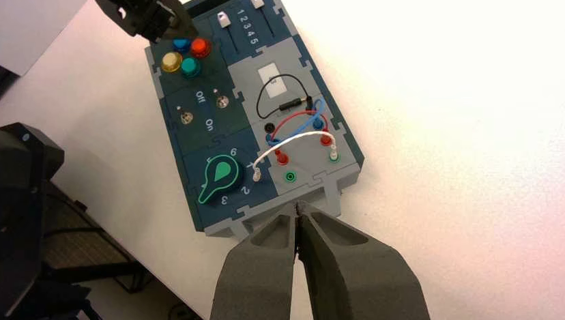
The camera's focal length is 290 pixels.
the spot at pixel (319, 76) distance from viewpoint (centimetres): 37.7
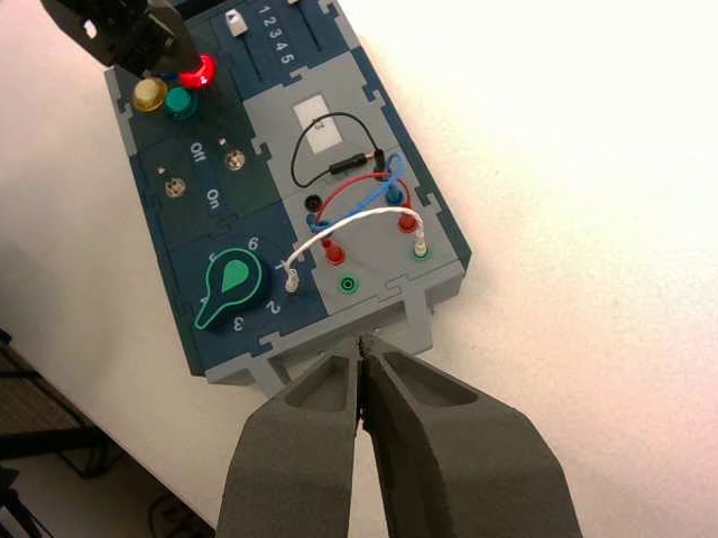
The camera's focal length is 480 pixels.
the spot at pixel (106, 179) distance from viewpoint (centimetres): 49.9
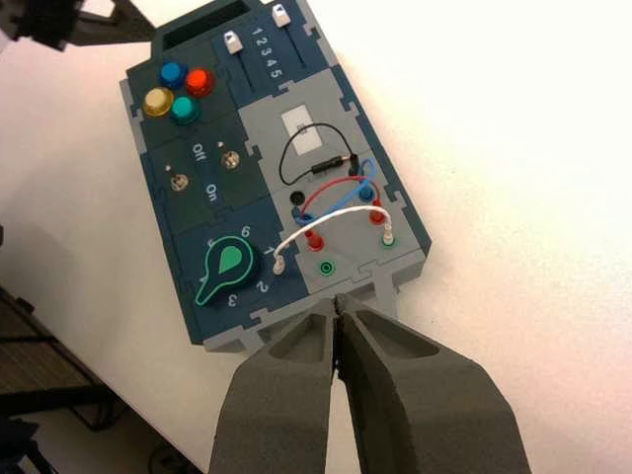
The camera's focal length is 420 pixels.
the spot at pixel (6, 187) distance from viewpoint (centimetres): 55.0
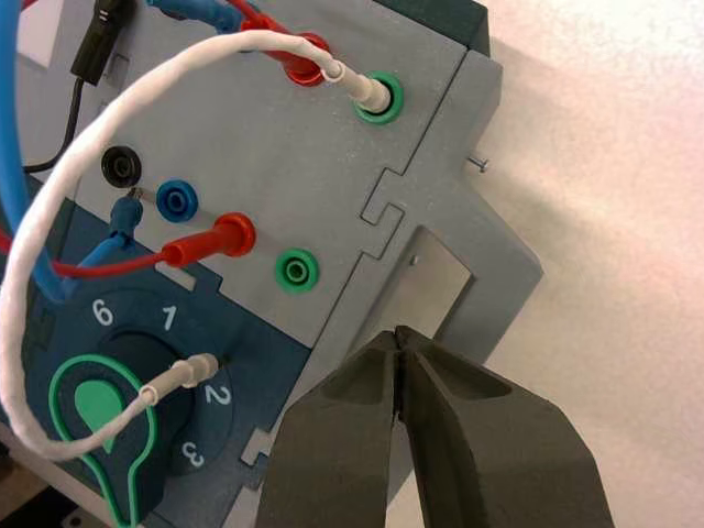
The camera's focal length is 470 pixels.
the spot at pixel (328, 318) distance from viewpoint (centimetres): 14.4
